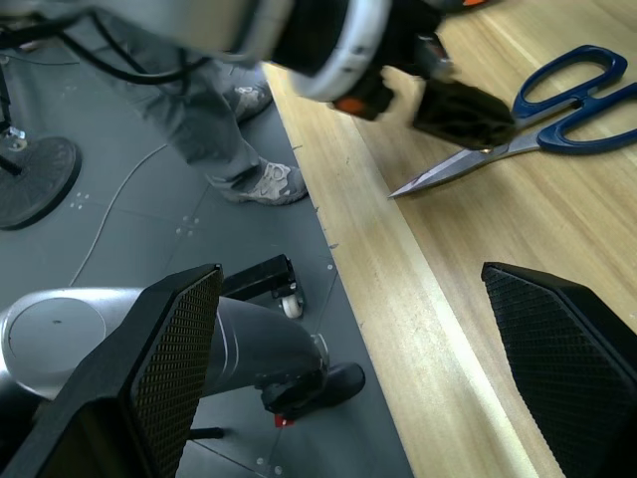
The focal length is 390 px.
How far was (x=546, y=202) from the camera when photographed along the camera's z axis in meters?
0.24

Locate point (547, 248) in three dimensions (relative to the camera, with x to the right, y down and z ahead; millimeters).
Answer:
(135, 5, 225)

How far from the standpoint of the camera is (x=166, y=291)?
7.8 centimetres

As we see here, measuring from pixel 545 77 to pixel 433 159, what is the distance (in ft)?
0.34

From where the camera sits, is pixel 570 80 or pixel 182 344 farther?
pixel 570 80

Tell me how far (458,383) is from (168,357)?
18.1 cm

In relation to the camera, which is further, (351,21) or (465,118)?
(465,118)

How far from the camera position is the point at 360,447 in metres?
0.87

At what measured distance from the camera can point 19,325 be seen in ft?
0.82

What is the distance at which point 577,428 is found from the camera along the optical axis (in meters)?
0.07

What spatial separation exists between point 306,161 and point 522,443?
225 mm

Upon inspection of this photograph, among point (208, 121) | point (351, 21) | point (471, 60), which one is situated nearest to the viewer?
point (351, 21)

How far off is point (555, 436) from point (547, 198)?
201 mm

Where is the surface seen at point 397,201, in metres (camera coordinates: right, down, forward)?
(0.057, -0.026, 0.267)

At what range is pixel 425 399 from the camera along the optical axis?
0.684 ft

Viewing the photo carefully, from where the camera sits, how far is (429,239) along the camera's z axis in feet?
0.82

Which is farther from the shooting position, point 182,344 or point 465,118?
point 465,118

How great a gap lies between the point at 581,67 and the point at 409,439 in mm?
273

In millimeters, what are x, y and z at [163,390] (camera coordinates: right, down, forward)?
(-25, 26, 67)

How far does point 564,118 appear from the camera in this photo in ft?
0.83

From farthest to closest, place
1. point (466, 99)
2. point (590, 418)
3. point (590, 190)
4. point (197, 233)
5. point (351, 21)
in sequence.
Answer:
1. point (197, 233)
2. point (590, 190)
3. point (466, 99)
4. point (351, 21)
5. point (590, 418)

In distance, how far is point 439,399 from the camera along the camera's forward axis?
0.678 feet

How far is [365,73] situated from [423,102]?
0.04 meters
